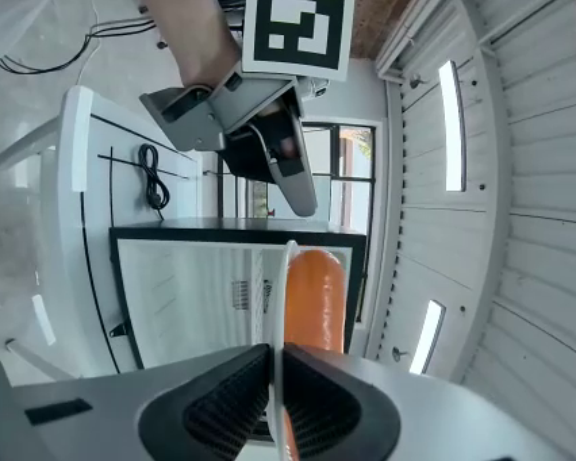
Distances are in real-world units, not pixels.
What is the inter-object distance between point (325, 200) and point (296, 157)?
10.592 feet

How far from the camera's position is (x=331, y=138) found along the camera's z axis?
3.32 meters

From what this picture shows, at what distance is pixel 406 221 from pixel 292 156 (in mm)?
3252

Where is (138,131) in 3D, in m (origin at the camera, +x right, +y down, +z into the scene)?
(-0.369, -0.255, 0.414)

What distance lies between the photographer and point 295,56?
0.10 meters

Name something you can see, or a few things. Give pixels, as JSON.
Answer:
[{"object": "plate", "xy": [281, 292]}, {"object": "food", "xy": [318, 292]}]

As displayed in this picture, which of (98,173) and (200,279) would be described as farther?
(200,279)

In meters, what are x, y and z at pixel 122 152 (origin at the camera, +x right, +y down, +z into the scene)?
(-0.369, -0.184, 0.366)

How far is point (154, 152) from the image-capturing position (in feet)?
1.52

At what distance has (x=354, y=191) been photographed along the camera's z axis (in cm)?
341.4

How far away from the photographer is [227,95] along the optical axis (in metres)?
0.13

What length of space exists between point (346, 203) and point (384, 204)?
62.6cm

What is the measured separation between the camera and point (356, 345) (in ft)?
11.31

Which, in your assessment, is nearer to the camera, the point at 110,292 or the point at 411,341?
the point at 110,292

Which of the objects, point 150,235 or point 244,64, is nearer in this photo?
point 244,64

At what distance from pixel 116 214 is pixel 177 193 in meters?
0.27

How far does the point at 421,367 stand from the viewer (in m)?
1.59

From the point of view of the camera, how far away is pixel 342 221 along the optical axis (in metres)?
3.48
